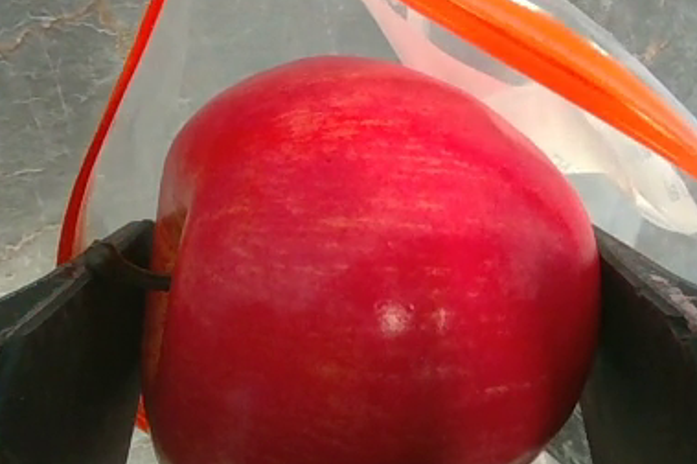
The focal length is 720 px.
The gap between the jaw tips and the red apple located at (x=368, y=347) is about 6 cm.
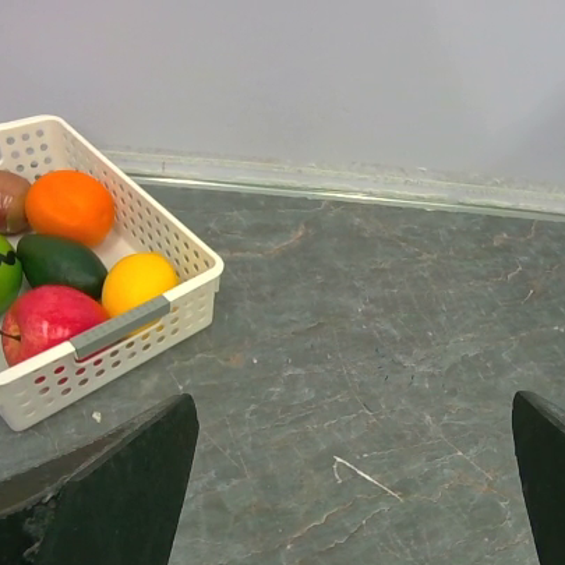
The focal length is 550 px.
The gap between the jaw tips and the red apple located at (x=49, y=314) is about 36 cm.
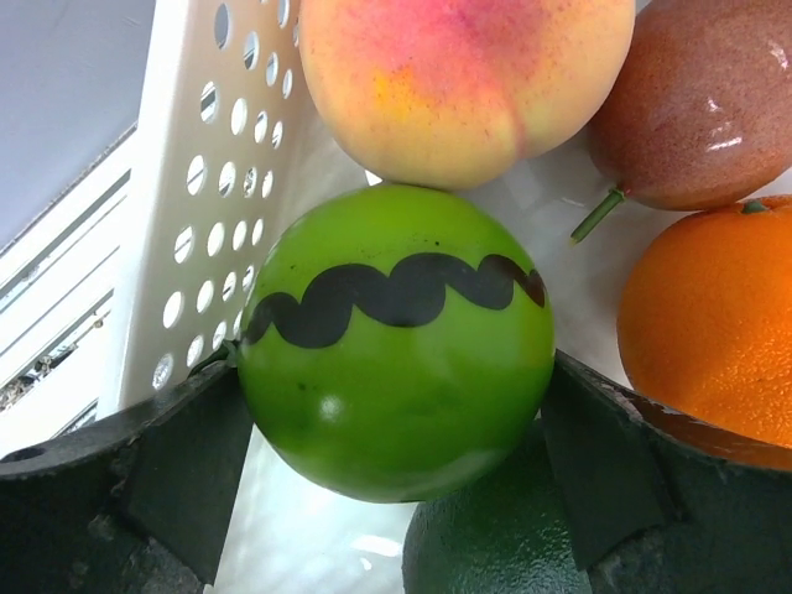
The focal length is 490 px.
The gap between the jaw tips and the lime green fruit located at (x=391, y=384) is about 6 cm.
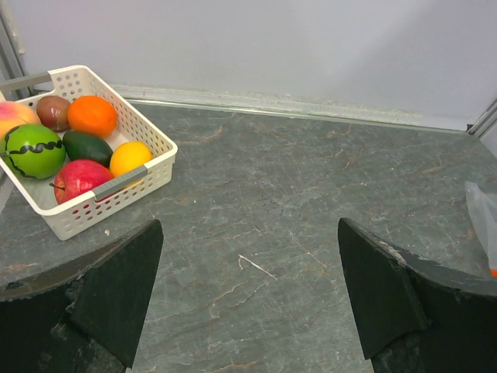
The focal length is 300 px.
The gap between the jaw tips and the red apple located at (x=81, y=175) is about 36 cm.
